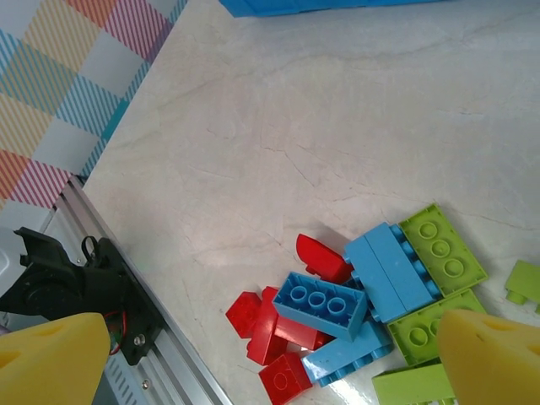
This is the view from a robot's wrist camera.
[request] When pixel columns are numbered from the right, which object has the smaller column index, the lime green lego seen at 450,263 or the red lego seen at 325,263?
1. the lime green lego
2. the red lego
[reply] 1. the lime green lego
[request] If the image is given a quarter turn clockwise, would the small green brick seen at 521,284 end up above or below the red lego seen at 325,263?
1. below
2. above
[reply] 1. below
